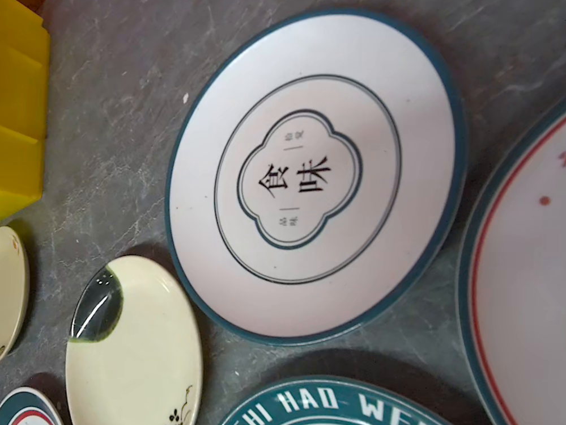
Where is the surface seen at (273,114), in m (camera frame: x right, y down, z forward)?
(-0.008, -0.058, 0.254)

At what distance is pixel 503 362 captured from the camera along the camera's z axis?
6.69 inches

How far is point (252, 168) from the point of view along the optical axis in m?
0.253

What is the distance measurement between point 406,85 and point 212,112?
0.405 feet

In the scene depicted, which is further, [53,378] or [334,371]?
[53,378]

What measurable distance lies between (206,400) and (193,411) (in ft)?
0.057

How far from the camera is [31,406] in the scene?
0.312 m

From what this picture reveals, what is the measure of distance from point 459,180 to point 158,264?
0.660ft

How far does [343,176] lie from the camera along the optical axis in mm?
223

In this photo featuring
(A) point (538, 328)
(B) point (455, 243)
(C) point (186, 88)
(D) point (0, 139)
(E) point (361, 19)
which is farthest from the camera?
(D) point (0, 139)

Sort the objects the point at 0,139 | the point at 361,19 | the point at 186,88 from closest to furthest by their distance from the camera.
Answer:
the point at 361,19 < the point at 186,88 < the point at 0,139

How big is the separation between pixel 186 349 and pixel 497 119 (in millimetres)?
207

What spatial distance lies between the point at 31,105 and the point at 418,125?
413 mm

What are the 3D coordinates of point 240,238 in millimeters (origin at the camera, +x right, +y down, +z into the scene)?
(-29, 16, 247)

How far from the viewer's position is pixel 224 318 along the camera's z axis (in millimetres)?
226

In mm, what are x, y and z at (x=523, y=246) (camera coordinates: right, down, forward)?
(92, 14, 179)

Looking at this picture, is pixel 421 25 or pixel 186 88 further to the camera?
pixel 186 88

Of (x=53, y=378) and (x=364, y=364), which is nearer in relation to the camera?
(x=364, y=364)

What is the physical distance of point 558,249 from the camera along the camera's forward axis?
177 millimetres

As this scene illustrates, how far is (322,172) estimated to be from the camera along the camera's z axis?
23.0cm

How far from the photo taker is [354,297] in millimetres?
198

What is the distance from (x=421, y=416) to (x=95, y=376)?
243 mm

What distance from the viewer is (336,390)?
0.622 ft
